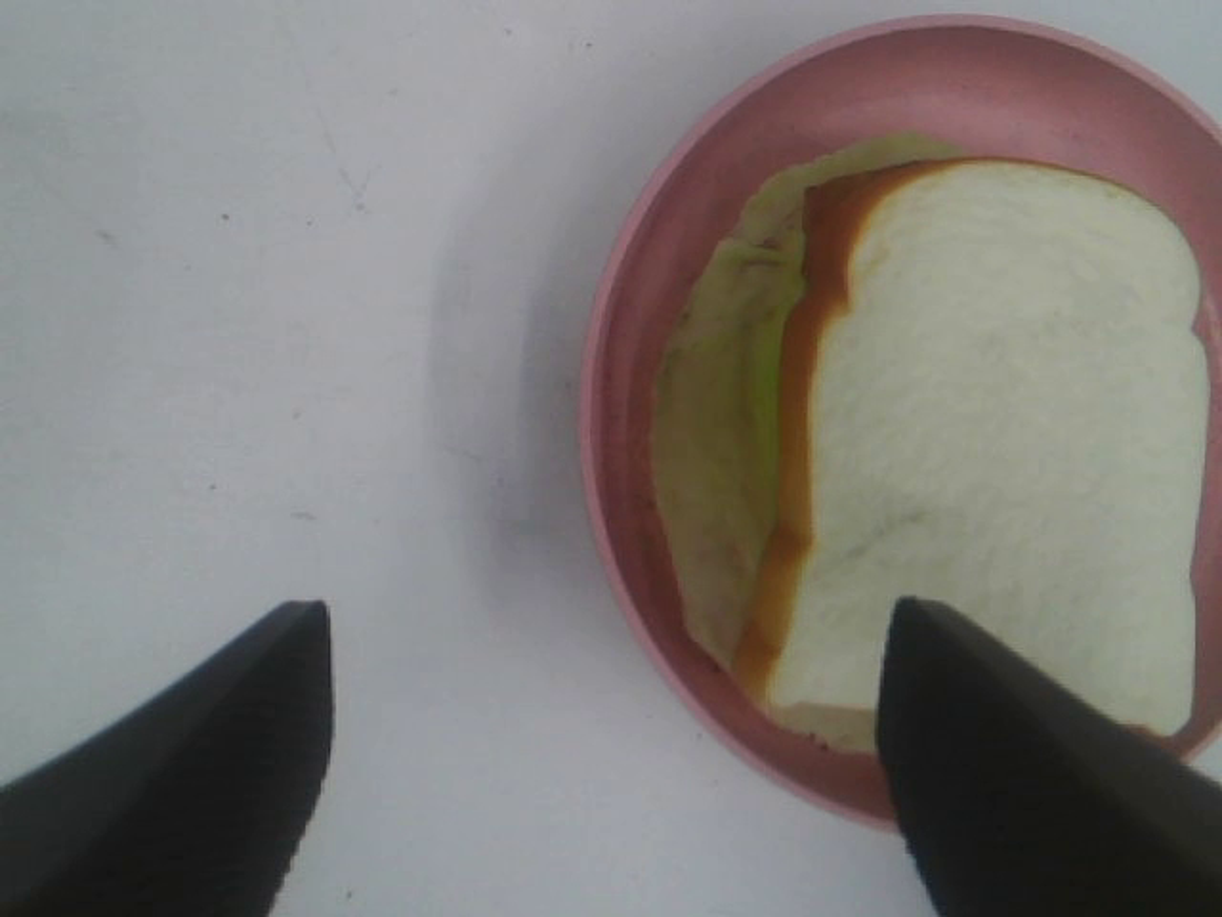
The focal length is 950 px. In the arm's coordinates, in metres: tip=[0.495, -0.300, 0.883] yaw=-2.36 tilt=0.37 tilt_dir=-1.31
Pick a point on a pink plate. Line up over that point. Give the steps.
Pink plate: at (1003, 86)
Where the gripper would land: (501, 513)
Gap right in the image: about 0.134 m
Gap up in the image: about 0.115 m
Image right, in the arm's axes = (cos(yaw), sin(yaw)) = (cos(-2.36), sin(-2.36)) = (-0.710, -0.704)
Image up, in the arm's axes = (-sin(yaw), cos(yaw)) = (0.704, -0.710)
Move = gap right * image right + gap up * image up = 0.134 * (-0.710, -0.704) + 0.115 * (0.704, -0.710) = (-0.014, -0.176) m
Goal = tip + move = (0.495, -0.300) + (-0.014, -0.176) = (0.481, -0.476) m
Length of the move = sqrt((-0.014)^2 + (-0.176)^2) = 0.177 m
Lined up before moving (within 0.02 m)? 0.177 >= 0.02, so no
